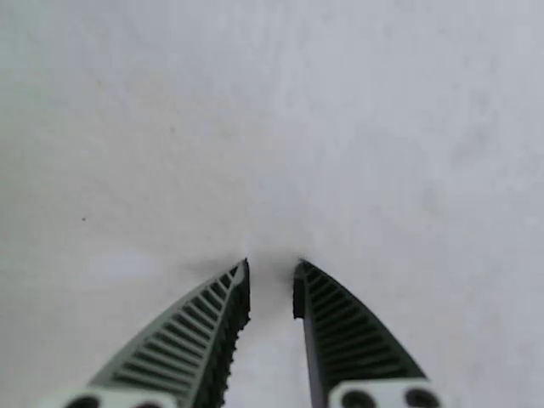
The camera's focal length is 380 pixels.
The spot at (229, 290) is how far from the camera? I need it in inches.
4.2 inches from the camera.

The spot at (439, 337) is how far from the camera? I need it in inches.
5.2 inches from the camera.

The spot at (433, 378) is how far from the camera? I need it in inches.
5.4 inches from the camera.

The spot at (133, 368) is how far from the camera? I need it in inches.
3.3 inches from the camera.

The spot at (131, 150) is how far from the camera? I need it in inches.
4.5 inches from the camera.

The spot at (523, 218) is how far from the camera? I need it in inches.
4.8 inches from the camera.

